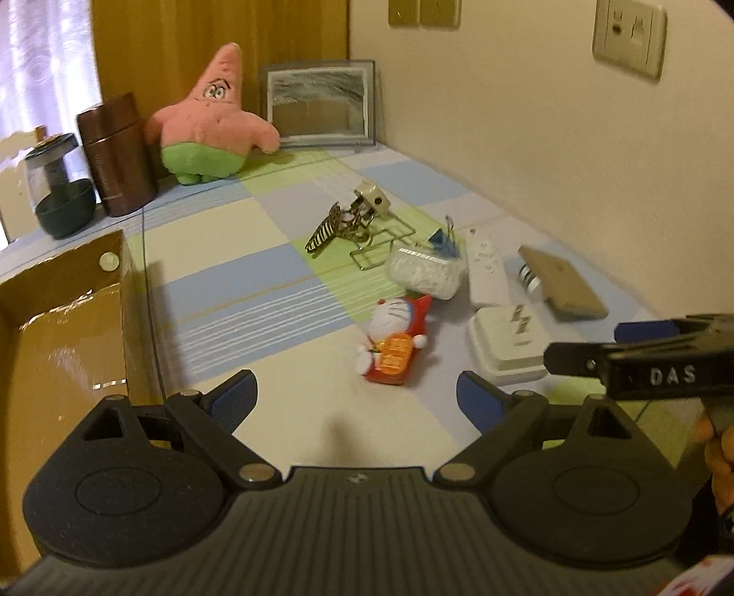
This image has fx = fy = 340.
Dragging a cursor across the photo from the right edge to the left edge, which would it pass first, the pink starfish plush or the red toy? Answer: The red toy.
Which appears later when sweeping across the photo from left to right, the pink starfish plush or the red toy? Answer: The red toy.
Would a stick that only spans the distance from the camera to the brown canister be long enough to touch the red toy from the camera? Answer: Yes.
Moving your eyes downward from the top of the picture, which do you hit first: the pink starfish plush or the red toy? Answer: The pink starfish plush.
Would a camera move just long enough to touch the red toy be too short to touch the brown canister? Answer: Yes.
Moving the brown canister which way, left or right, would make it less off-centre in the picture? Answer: Right.
